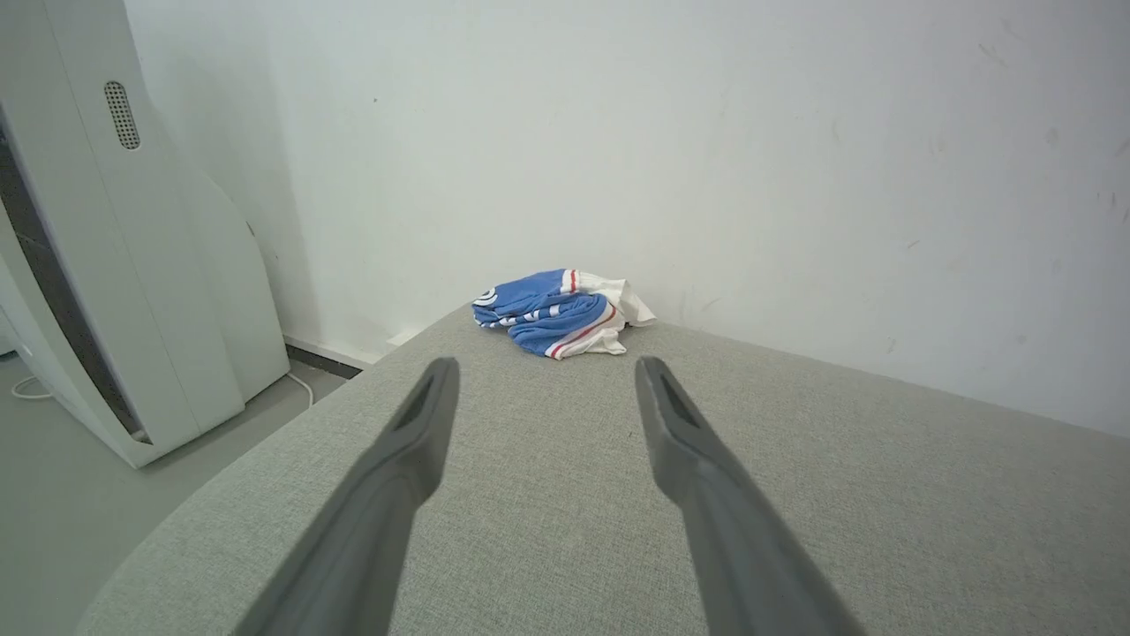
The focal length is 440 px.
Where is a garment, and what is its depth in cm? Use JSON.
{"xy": [562, 307], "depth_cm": 43.1}
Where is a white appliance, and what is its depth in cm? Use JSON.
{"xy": [139, 306], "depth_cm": 65.2}
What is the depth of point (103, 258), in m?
0.60
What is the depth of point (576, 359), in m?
0.42
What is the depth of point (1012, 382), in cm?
50.9
